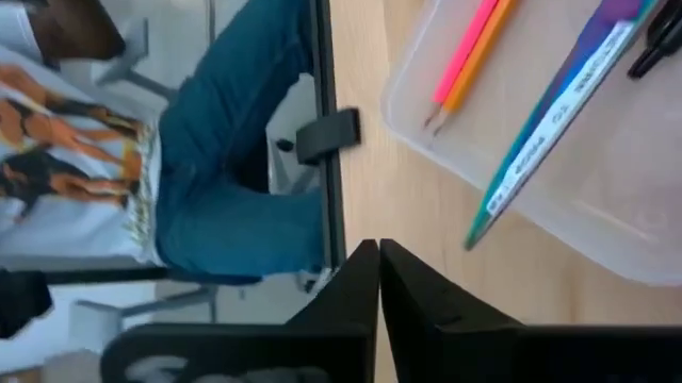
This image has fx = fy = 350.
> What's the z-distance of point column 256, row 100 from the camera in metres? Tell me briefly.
Looks like 0.644 m.
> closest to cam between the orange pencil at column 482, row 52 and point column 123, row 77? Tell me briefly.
The orange pencil at column 482, row 52 is nearer.
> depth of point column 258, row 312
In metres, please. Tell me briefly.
Around 1.260 m.
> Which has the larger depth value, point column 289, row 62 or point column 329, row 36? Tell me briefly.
Point column 289, row 62 lies farther out.
